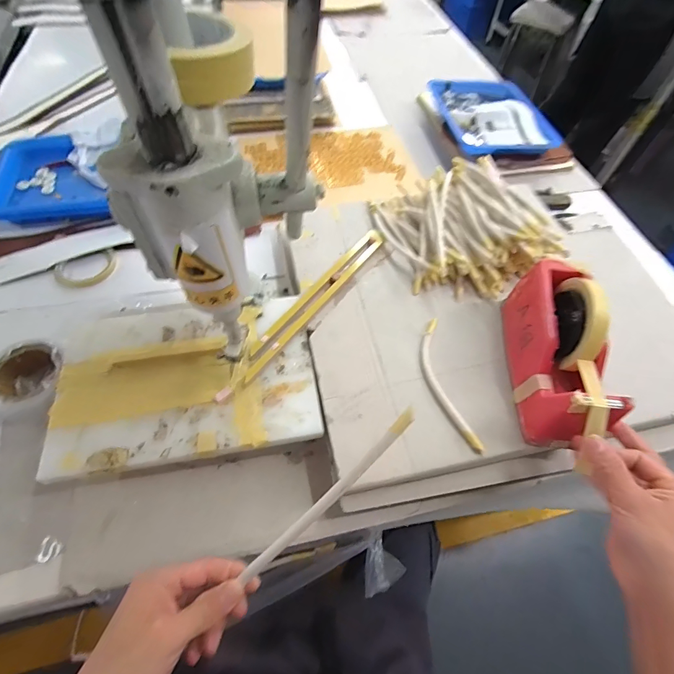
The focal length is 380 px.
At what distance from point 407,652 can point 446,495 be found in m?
0.27

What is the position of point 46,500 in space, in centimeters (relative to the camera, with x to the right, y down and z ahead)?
(-32.9, 18.5, 42.7)

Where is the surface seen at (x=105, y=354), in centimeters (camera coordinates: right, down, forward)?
(-27.6, 2.1, 44.9)

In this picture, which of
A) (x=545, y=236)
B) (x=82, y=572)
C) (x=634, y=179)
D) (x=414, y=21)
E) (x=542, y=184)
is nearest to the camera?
(x=82, y=572)

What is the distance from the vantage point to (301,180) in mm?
305

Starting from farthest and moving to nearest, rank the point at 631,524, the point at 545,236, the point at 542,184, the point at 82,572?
the point at 542,184
the point at 545,236
the point at 82,572
the point at 631,524

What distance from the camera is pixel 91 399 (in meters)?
0.43

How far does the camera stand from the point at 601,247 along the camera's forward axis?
2.084 ft

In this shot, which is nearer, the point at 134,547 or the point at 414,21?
the point at 134,547

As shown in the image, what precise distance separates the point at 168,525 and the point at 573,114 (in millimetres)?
2038

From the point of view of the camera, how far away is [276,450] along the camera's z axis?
0.47 m

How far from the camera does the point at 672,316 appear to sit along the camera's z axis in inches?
21.79

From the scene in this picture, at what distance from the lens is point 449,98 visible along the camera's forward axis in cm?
82.8

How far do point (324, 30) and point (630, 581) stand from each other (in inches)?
53.08

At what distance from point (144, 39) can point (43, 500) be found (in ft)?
1.55

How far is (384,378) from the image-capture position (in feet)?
1.51

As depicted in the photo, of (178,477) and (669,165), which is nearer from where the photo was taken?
(178,477)

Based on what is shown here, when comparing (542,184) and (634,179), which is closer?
(542,184)

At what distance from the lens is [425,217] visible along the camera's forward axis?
56.2 centimetres

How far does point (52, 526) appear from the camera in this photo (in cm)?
40.3

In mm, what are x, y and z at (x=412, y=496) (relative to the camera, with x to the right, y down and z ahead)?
(85, 180, 424)

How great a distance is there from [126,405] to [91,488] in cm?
10.1

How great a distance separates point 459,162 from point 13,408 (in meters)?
0.69
